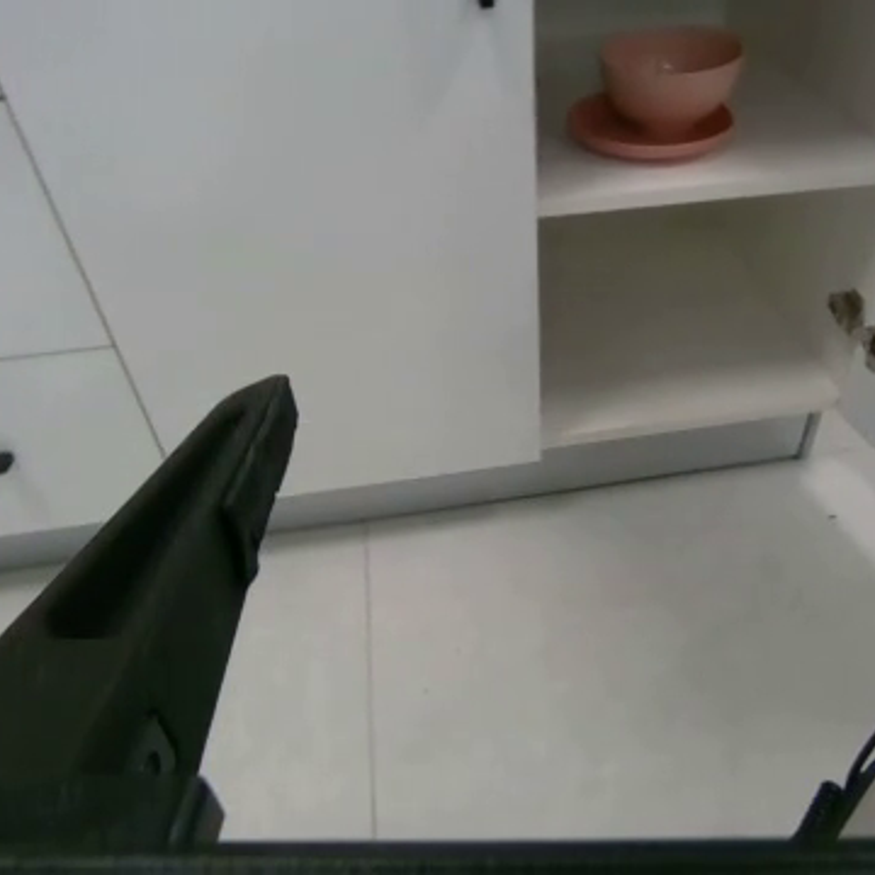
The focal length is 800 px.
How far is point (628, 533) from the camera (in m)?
0.95
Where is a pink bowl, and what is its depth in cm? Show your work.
Pixel: (696, 52)
Edge pixels: (606, 82), (735, 82)
Span in the image = 735 - 606 = 129 px
Actual span ≈ 12.5 cm
Distance from the camera = focal length × actual span / span in the image = 800 × 12.5 / 129 = 77.5 cm
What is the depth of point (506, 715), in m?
0.79
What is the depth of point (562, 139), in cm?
80.4
